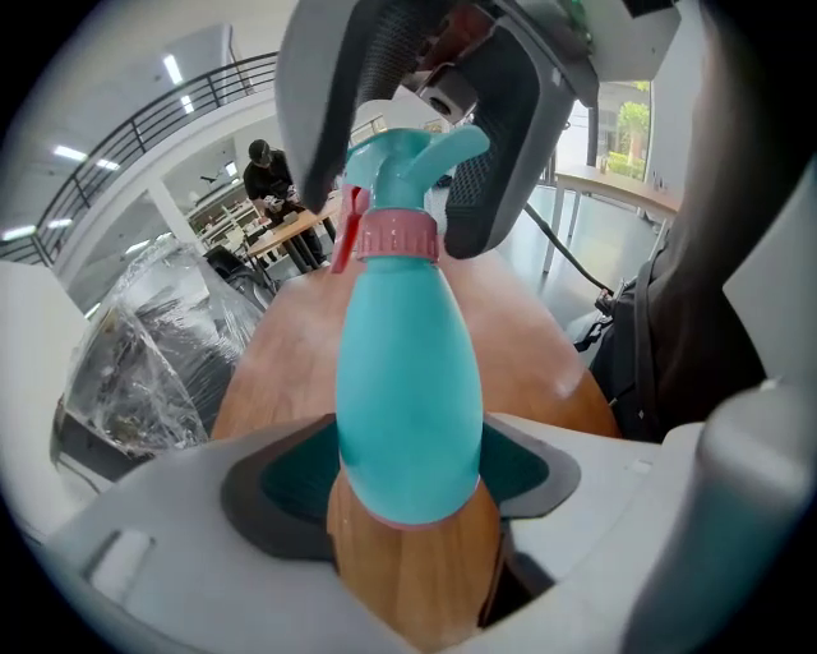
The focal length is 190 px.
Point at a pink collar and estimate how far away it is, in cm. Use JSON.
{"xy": [402, 236], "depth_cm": 5.8}
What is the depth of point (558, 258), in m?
1.30
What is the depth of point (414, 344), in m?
0.06
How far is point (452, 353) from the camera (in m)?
0.06
